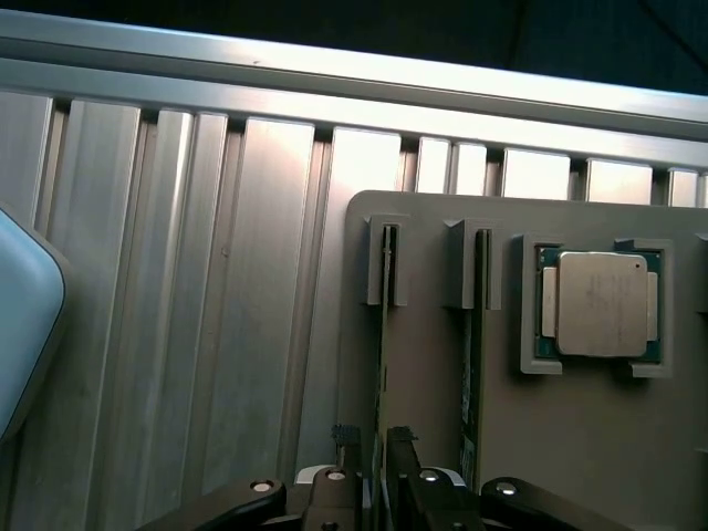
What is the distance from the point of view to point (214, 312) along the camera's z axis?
0.642 ft

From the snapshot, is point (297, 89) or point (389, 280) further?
point (297, 89)

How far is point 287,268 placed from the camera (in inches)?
7.74

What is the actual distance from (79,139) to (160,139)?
0.04 meters

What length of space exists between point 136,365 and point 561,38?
128.5 cm

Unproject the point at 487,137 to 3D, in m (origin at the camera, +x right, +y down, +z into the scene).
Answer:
(0.063, -0.062, 0.203)

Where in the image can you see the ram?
(385,332)

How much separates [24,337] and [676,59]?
4.867ft

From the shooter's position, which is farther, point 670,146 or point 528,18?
point 528,18

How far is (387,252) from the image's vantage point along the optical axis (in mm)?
167

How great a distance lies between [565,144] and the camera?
204mm

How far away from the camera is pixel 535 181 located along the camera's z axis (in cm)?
20.1

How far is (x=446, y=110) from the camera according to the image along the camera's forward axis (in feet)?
0.67

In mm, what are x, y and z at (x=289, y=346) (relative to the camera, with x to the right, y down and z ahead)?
(-28, 34, 195)

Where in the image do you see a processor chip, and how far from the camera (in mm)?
(601, 304), 177 mm

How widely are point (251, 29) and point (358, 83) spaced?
1032mm

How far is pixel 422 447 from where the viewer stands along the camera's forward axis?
0.18 meters

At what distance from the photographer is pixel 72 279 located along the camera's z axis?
169 millimetres

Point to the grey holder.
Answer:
(430, 430)

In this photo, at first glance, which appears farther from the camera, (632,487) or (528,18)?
(528,18)
